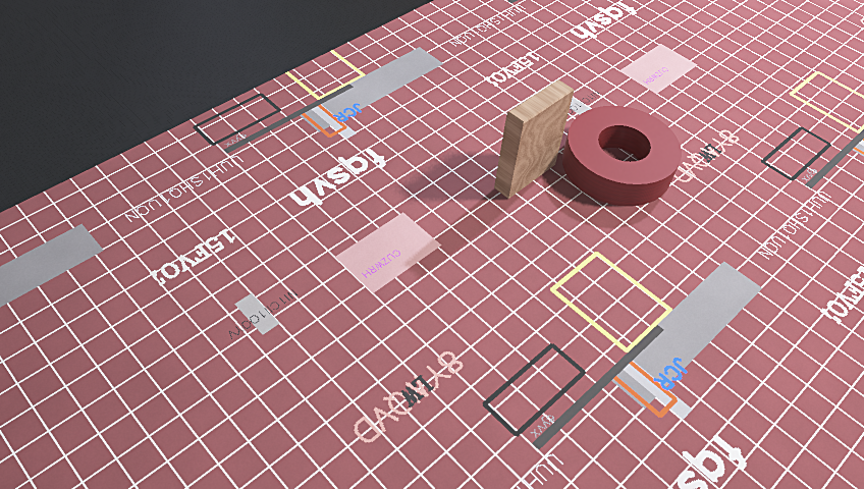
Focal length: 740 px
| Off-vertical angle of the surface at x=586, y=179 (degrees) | 0 |
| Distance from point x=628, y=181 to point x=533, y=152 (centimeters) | 6 |
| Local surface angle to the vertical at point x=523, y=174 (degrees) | 0 |
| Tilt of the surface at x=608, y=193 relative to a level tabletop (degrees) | 90 |
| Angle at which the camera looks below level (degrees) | 51 |
